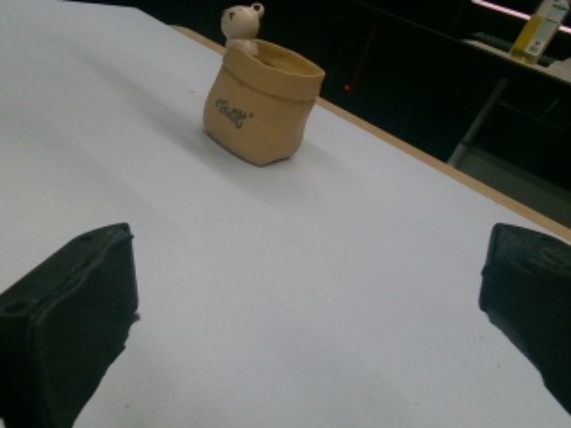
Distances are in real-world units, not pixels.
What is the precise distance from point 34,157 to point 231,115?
13.4 cm

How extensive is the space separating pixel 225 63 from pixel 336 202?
0.438ft

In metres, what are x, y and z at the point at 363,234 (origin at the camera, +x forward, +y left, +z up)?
(0.273, -0.054, -0.014)

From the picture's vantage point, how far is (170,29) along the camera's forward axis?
0.58 m

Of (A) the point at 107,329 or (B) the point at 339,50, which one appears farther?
(B) the point at 339,50

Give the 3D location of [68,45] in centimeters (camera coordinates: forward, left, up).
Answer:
(40.2, 22.9, 17.9)

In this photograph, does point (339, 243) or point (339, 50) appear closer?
point (339, 243)

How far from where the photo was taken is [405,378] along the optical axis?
18.2 cm

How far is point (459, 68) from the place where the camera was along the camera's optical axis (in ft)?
5.05

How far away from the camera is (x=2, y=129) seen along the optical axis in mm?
246

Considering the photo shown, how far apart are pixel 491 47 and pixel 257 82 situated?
1.29m

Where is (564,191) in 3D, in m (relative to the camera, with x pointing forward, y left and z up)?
(1.489, -1.060, 0.085)

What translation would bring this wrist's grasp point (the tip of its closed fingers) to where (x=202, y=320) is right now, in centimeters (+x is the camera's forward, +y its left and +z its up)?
(6.2, 4.4, -4.2)

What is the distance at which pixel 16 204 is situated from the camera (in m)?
0.20

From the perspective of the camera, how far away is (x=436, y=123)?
1.65m

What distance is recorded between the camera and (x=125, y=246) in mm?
81

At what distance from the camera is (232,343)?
17.0 cm

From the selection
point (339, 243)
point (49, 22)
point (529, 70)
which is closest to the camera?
point (339, 243)

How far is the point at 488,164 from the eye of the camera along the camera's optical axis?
62.92 inches

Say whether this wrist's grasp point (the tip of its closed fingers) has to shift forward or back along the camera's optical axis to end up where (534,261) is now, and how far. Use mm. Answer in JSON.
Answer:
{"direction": "back", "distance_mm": 36}

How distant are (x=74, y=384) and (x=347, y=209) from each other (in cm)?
24.8

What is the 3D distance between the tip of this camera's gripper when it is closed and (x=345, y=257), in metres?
0.14

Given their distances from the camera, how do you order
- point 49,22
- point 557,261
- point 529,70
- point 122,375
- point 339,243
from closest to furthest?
point 557,261
point 122,375
point 339,243
point 49,22
point 529,70

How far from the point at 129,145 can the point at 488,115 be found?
1577 mm

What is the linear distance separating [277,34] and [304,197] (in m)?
1.66

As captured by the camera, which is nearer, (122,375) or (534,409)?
(122,375)

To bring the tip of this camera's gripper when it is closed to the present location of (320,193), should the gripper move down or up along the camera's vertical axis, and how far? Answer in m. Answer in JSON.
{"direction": "up", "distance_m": 0.022}
